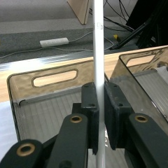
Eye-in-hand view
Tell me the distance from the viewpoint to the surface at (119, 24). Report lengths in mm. Somewhere near 1852 millimetres.
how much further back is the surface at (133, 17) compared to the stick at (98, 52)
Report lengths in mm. The surface at (133, 17) sits 1631 millimetres further back.
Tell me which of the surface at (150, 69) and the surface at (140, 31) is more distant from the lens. Farther: the surface at (140, 31)
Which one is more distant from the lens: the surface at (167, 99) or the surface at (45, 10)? The farther one is the surface at (45, 10).
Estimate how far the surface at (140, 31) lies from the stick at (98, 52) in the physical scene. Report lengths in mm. roughly 1486 millimetres
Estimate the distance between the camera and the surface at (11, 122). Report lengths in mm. 264 millimetres or so.
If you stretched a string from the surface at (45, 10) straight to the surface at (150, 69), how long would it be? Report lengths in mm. Looks like 1709 millimetres.
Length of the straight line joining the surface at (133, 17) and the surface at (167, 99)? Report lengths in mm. roughly 1663 millimetres
